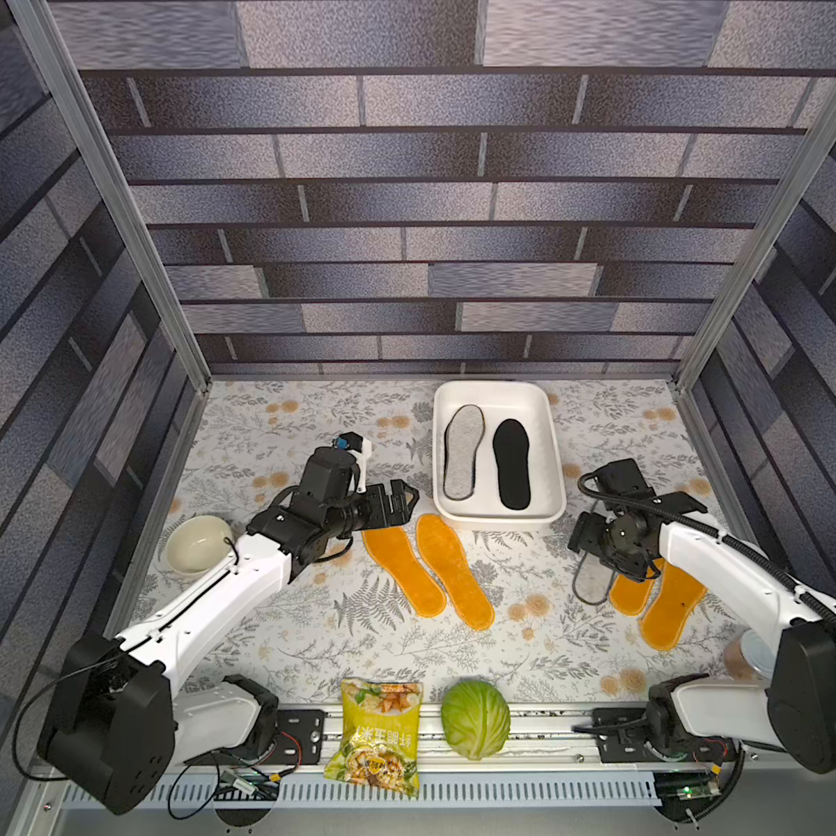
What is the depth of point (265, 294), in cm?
109.4
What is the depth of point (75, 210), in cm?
82.2
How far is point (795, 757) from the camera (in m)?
0.449
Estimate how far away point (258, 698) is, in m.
0.655
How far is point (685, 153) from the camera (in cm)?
88.0
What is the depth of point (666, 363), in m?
1.254
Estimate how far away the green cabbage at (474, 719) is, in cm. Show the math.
Endpoints: (439, 719), (510, 719)
Physical size: about 10.0 cm
Size in pixels = 510 - 439 = 71 px
Focal length: about 510 px
Distance from the camera = focal length * physical size / size in pixels = 510 * 10.0 / 71 = 71.8 cm
